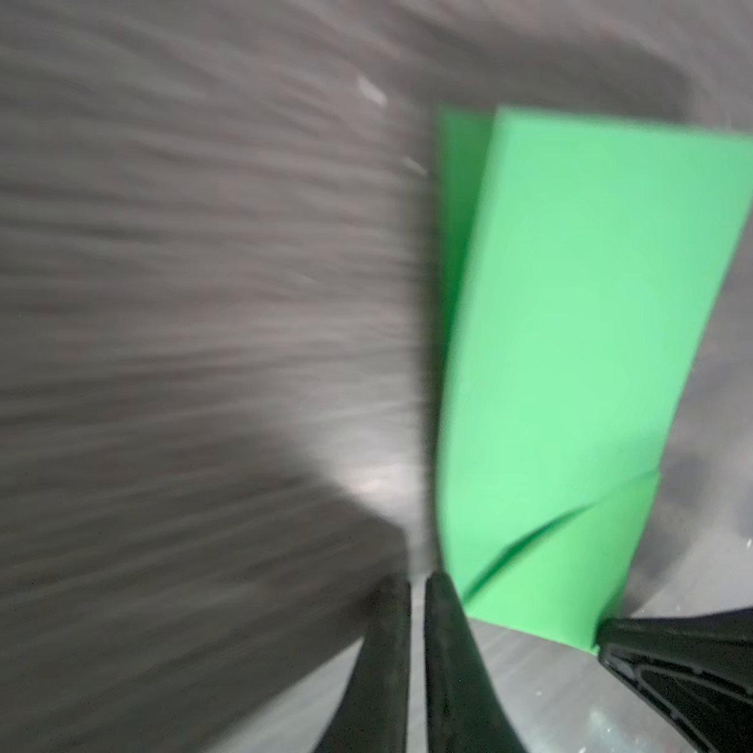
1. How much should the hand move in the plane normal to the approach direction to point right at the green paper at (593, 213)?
3.5 cm right, 7.6 cm up
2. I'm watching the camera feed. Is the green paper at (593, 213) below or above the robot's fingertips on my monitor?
above
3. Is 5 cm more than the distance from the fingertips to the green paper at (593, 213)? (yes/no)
no
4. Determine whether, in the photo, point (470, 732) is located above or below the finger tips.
below
